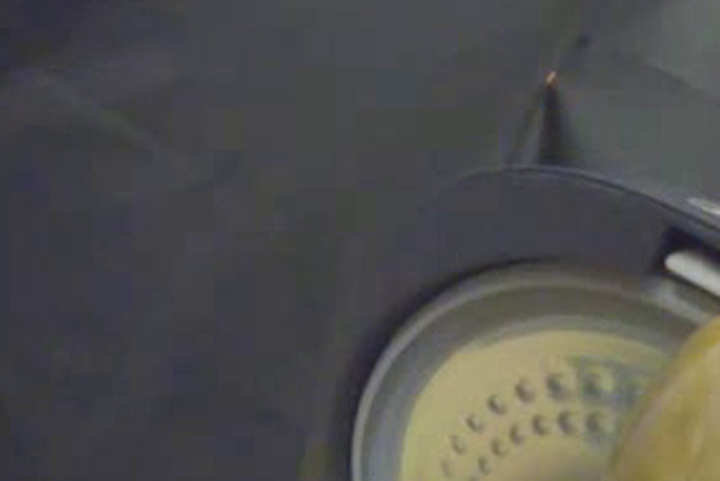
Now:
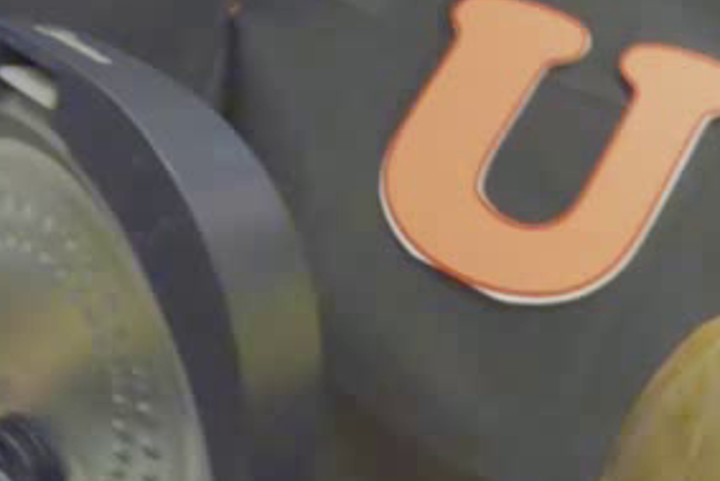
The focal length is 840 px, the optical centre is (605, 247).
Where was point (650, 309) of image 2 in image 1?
out of view
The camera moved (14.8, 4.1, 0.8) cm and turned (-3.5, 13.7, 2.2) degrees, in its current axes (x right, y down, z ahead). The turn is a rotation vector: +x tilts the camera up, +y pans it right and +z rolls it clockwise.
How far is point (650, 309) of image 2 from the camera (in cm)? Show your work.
Same point in image 1: out of view, so can't triangulate
Estimated depth ≈ 66.6 cm
